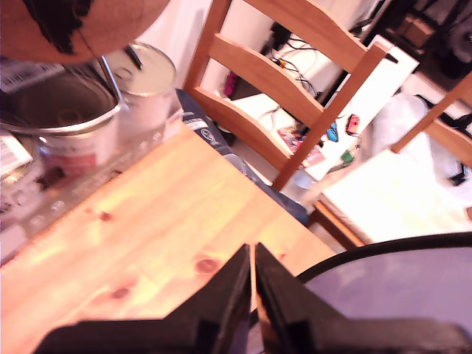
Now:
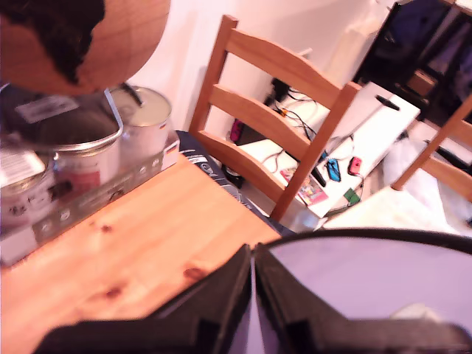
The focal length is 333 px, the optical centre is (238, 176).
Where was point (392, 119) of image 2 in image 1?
[390, 73]
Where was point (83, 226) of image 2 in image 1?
[78, 215]
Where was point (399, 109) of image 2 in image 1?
[397, 62]
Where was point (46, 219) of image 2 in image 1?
[36, 215]
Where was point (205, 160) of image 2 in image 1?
[205, 125]
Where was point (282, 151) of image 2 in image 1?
[279, 108]
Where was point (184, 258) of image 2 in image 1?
[195, 249]
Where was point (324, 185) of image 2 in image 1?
[321, 146]
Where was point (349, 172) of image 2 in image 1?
[347, 132]
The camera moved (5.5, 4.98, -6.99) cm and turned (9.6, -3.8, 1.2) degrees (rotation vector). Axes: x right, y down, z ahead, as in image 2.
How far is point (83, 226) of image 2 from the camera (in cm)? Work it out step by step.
Match in image 1: (78, 215)
Lens distortion: small
With the camera's turn undone = (78, 215) rotated by (-9.6, 3.8, -1.2) degrees = (101, 274)
Shift in y = 274 - 226 = 48 px
Pixels from centre = 274 - 176 = 98 px
Depth = (focal length · move down - pixels from centre · move ahead) / shift = (333 · 4.98 - 98 · (-6.99)) / 48 = (1658.34 - (-685.02)) / 48 = 2343.36 / 48 = 48.8 cm
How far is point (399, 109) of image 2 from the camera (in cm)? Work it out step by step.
Match in image 1: (397, 62)
Lens distortion: small
With the camera's turn undone = (397, 62) rotated by (-9.6, 3.8, -1.2) degrees = (416, 115)
Shift in x = 416 - 399 = 17 px
Pixels from centre = 416 - 238 = 178 px
Depth = (focal length · move right - pixels from centre · move ahead) / shift = (333 · 5.5 - 178 · (-6.99)) / 17 = (1831.5 - (-1244.22)) / 17 = 3075.72 / 17 = 180.9 cm
